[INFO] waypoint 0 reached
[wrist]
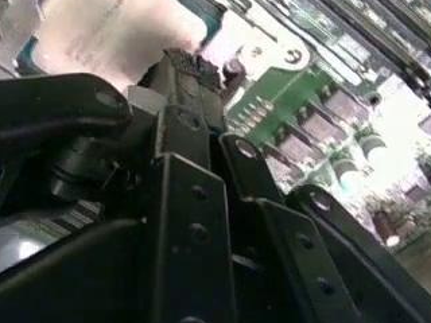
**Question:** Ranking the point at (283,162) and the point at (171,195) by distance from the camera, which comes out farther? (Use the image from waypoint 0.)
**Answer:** point at (283,162)

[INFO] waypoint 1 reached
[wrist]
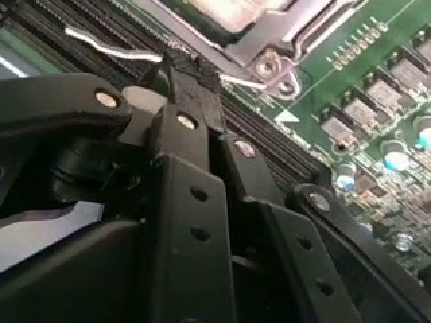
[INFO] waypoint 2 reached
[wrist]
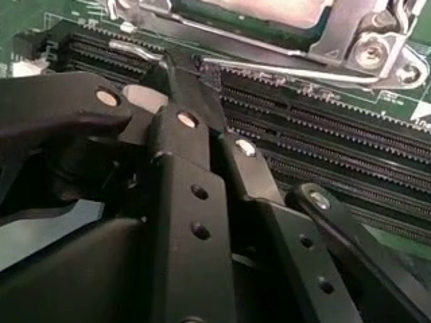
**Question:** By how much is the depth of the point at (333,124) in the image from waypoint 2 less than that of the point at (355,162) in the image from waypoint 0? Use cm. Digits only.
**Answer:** 2.8

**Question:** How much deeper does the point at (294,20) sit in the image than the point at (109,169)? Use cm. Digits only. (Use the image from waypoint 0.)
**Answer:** 5.2

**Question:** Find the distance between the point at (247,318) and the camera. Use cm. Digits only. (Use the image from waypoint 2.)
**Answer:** 8.4

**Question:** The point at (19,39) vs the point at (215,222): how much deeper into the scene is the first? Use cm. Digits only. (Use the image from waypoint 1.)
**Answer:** 11.2

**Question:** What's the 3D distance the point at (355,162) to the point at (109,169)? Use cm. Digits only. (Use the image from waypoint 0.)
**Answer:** 10.9

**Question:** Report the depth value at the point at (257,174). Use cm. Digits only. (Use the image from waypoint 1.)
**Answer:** 12.0

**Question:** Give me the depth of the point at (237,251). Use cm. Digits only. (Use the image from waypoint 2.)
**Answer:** 10.3

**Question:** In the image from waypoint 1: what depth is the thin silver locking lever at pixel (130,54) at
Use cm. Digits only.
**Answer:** 19.4

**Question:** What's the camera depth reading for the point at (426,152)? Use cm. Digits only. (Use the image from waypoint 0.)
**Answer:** 19.4

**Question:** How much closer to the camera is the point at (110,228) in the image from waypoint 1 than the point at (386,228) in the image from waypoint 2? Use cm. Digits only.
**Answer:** 9.9

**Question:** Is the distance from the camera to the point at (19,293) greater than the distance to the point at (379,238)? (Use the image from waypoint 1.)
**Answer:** no

